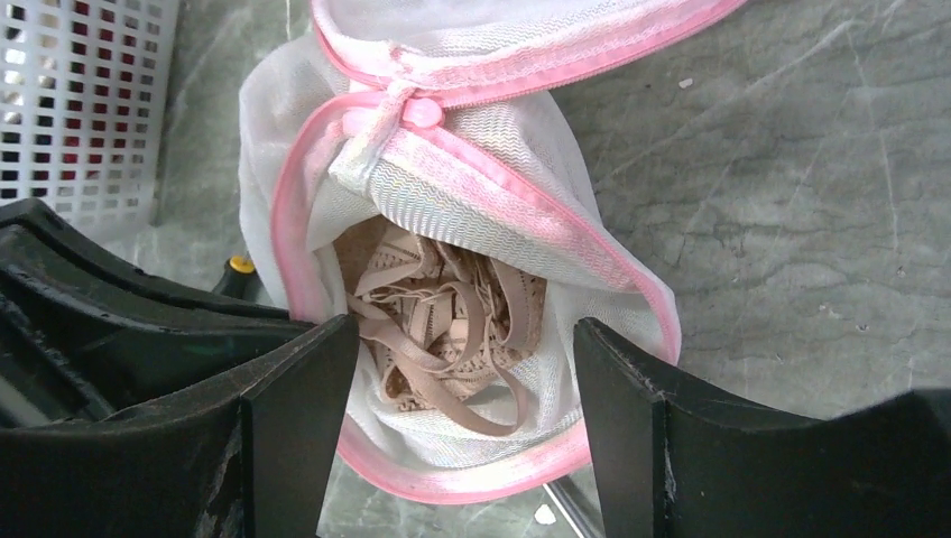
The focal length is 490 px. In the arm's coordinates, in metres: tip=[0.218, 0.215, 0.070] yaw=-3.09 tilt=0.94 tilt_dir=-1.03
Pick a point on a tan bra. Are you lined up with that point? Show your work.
Tan bra: at (444, 303)
Where the gripper would land if lowered straight down: (506, 316)
Error right in the image: about -0.029 m
Error up in the image: about 0.002 m
Image right, in the arm's axes = (cos(yaw), sin(yaw)) = (cos(-3.09), sin(-3.09)) = (-0.999, -0.052)
Image up, in the arm's axes = (-sin(yaw), cos(yaw)) = (0.052, -0.999)
Move = error right * image right + error up * image up = -0.029 * (-0.999, -0.052) + 0.002 * (0.052, -0.999) = (0.029, 0.000) m
Target = tip + move = (0.218, 0.215) + (0.029, 0.000) = (0.247, 0.215) m
Length of the move = sqrt(0.029^2 + 0.000^2) = 0.029 m
Lined up (within 0.02 m)? 0.029 >= 0.02, so no
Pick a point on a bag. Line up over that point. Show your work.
Bag: at (407, 133)
Where the gripper would land if lowered straight down: (506, 316)
Error right in the image: about -0.007 m
Error up in the image: about 0.056 m
Image right, in the arm's axes = (cos(yaw), sin(yaw)) = (cos(-3.09), sin(-3.09)) = (-0.999, -0.052)
Image up, in the arm's axes = (-sin(yaw), cos(yaw)) = (0.052, -0.999)
Move = error right * image right + error up * image up = -0.007 * (-0.999, -0.052) + 0.056 * (0.052, -0.999) = (0.010, -0.056) m
Target = tip + move = (0.218, 0.215) + (0.010, -0.056) = (0.228, 0.159) m
Length of the move = sqrt(0.010^2 + (-0.056)^2) = 0.057 m
Lined up before moving (within 0.02 m)? 0.057 >= 0.02, so no
